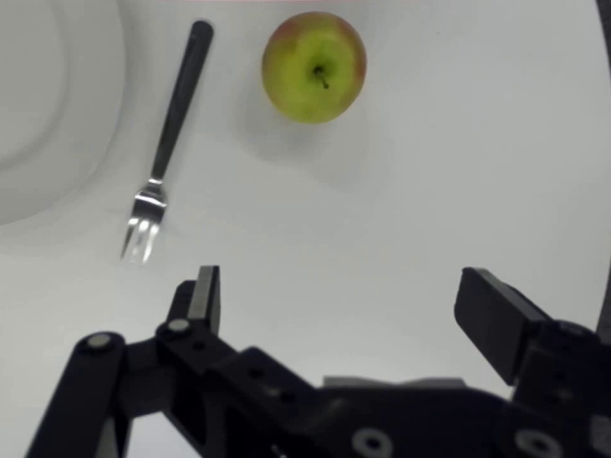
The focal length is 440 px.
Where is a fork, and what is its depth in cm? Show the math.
Pixel: (151, 198)
Endpoints: (131, 261), (208, 23)
Span in the image = √((208 − 131)² + (261 − 23)²) = 250 px
Real span ≈ 19.8 cm
Depth = focal length × real span ÷ span in the image = 440 × 19.8 ÷ 250 = 34.8 cm
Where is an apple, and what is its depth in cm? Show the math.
Pixel: (315, 58)
Endpoints: (261, 67), (366, 67)
Span in the image = 366 − 261 = 105 px
Real span ≈ 6.4 cm
Depth = focal length × real span ÷ span in the image = 440 × 6.4 ÷ 105 = 26.8 cm
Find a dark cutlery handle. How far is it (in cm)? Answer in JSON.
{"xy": [202, 32], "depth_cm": 30.9}
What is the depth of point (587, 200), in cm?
36.5
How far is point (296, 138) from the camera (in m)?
0.340
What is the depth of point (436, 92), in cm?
33.1
